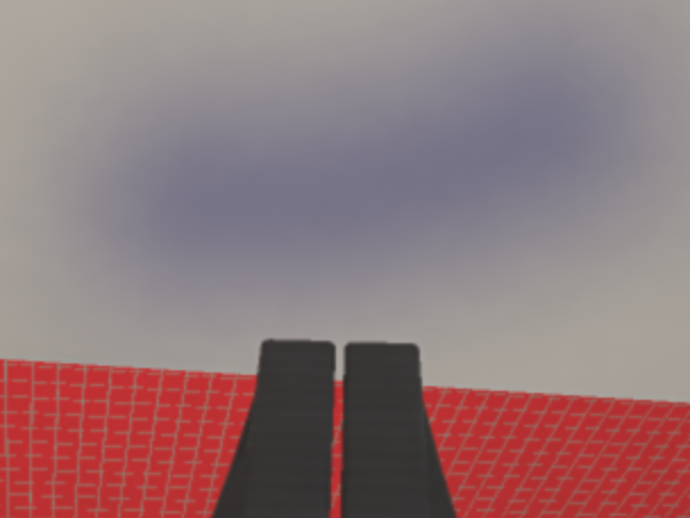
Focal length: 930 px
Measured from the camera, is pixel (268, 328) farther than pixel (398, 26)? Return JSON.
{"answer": true}
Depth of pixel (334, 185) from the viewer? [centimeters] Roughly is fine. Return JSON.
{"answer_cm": 33}
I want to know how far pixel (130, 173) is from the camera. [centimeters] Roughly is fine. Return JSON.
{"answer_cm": 32}
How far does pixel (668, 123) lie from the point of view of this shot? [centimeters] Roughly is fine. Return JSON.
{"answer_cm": 33}
